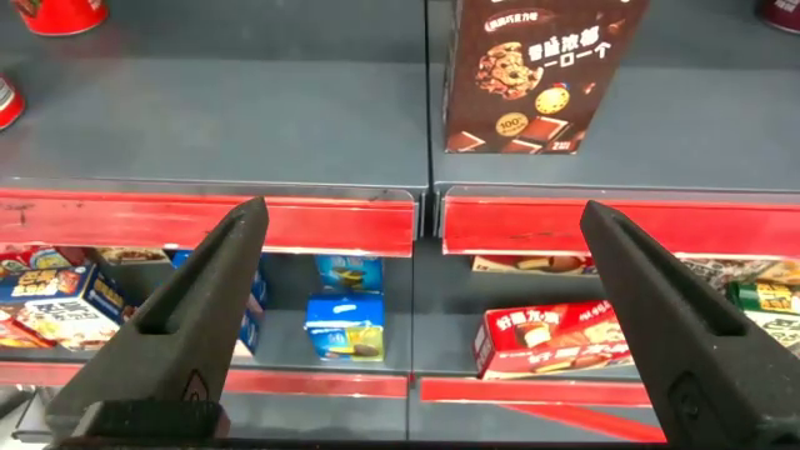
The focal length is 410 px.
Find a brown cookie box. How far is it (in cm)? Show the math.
Pixel: (544, 75)
Opposite edges: (448, 76), (611, 76)
Span in the image = 611 - 448 = 163 px
Physical span ≈ 8.8 cm
Distance from the camera = focal length * physical span / span in the image = 410 * 8.8 / 163 = 22.1 cm
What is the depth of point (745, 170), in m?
0.256
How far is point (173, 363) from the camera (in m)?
0.069
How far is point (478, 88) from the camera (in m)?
0.224
